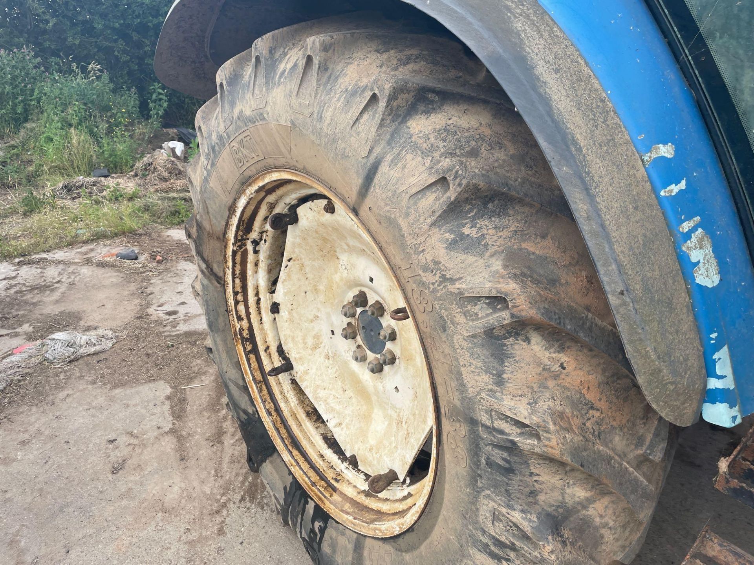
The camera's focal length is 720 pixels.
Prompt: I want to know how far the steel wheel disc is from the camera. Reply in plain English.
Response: It's 196 cm away.

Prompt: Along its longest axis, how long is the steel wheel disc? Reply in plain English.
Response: Estimated 98 cm.

